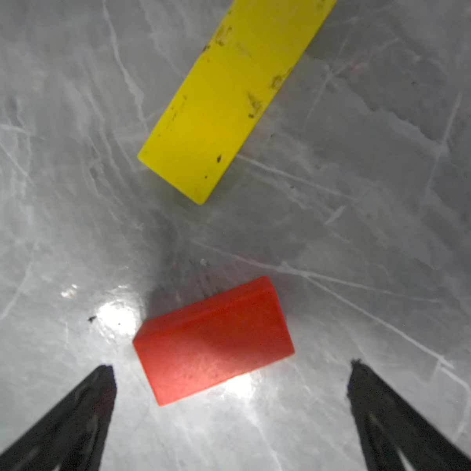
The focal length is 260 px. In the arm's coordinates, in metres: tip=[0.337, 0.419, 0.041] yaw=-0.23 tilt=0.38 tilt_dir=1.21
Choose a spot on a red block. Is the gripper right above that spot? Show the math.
Red block: pixel (213, 344)
Where the gripper would land: (221, 365)
Offset right in the picture ≈ -0.003 m
Offset up in the picture ≈ 0.009 m
Picture right, in the arm's axes = (cos(yaw), sin(yaw)) = (cos(-0.23), sin(-0.23)) = (0.974, -0.228)
Picture up, in the arm's axes = (-sin(yaw), cos(yaw)) = (0.228, 0.974)
Move = offset right × picture right + offset up × picture up = -0.003 × (0.974, -0.228) + 0.009 × (0.228, 0.974) = (-0.001, 0.009) m
Target = tip + move = (0.337, 0.419) + (-0.001, 0.009) = (0.336, 0.428) m
Length of the move = √((-0.001)² + 0.009²) = 0.009 m
Lined up (within 0.02 m)? 0.009 < 0.02, so yes
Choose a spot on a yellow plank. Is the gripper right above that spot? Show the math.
Yellow plank: pixel (236, 93)
Where the gripper would land: (221, 365)
Offset right in the picture ≈ 0.004 m
Offset up in the picture ≈ 0.096 m
Picture right, in the arm's axes = (cos(yaw), sin(yaw)) = (cos(-0.23), sin(-0.23)) = (0.974, -0.228)
Picture up, in the arm's axes = (-sin(yaw), cos(yaw)) = (0.228, 0.974)
Move = offset right × picture right + offset up × picture up = 0.004 × (0.974, -0.228) + 0.096 × (0.228, 0.974) = (0.026, 0.093) m
Target = tip + move = (0.337, 0.419) + (0.026, 0.093) = (0.363, 0.512) m
Length of the move = √(0.026² + 0.093²) = 0.097 m
Lined up (within 0.02 m)? 0.097 ≥ 0.02, so no
